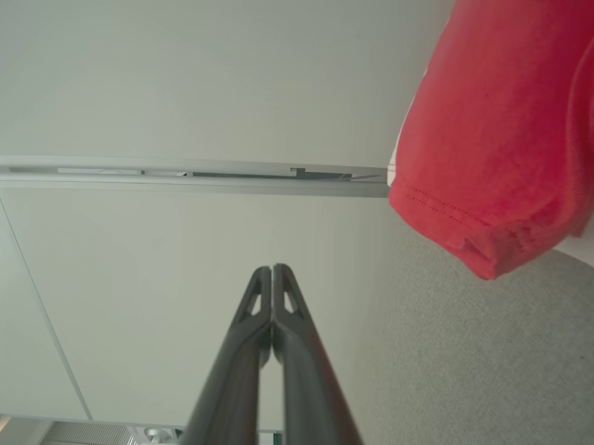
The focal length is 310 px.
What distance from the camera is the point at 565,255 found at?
0.554 feet

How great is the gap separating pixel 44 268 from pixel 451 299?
1.009 metres

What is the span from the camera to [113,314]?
33.96 inches

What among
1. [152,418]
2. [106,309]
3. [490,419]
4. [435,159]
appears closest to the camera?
[435,159]

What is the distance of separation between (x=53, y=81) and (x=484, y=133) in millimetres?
819

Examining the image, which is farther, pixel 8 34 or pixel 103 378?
pixel 103 378

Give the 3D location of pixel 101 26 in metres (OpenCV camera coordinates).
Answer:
(-0.388, -0.392, 0.591)

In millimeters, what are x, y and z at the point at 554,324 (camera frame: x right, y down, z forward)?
(141, 56, 171)

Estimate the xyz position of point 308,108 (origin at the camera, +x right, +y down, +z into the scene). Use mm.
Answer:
(21, -245, 681)

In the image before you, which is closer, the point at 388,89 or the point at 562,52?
the point at 562,52

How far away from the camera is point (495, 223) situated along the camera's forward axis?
0.143 metres

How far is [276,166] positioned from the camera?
0.731 m

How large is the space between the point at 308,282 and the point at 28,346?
3.018 ft

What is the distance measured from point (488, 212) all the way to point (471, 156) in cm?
2.9

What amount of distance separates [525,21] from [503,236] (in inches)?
3.57

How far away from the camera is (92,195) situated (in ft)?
2.375

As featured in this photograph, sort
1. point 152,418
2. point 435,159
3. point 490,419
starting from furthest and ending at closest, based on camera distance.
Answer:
point 152,418, point 490,419, point 435,159

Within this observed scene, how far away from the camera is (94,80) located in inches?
24.83

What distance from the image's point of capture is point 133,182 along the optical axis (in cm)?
71.9

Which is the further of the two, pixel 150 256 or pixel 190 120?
pixel 150 256

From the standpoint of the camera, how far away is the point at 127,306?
854 millimetres

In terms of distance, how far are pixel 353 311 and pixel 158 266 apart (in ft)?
1.889

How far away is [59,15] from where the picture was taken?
1.895 feet
